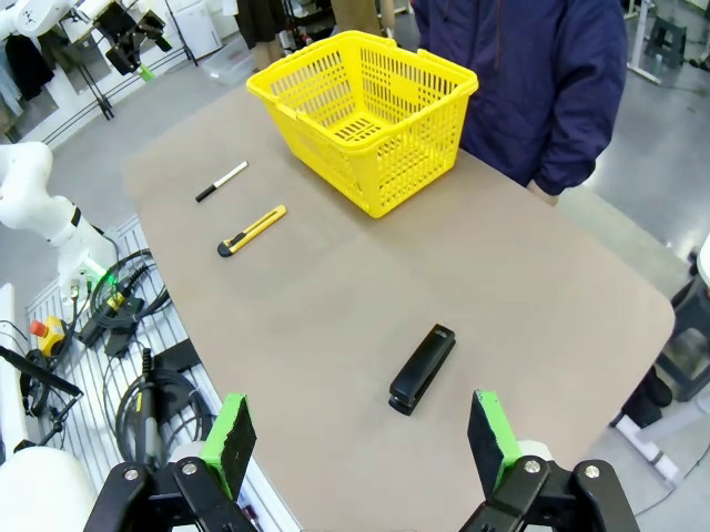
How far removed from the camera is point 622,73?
55.7 centimetres

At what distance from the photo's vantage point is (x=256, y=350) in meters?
0.571

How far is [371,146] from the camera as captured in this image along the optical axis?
495 millimetres

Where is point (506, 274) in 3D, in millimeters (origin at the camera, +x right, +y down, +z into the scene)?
(223, -2, 564)

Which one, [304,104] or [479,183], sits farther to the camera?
[304,104]

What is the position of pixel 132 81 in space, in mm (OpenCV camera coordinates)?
(-2332, -2038, 3418)

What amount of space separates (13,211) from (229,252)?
0.519 meters

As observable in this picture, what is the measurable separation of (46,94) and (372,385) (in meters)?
4.439

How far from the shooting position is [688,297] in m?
1.011

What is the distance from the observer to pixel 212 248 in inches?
27.78

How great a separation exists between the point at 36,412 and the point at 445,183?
105.5cm

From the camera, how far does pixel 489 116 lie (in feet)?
2.448

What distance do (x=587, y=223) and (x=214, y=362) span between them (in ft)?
5.729

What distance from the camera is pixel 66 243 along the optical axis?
80.6 cm

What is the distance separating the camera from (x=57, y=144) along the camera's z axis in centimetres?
333.6

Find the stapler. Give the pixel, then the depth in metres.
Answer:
[423, 369], 0.467 metres

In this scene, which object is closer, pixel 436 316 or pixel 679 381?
pixel 436 316

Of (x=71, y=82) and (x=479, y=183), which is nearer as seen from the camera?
(x=479, y=183)
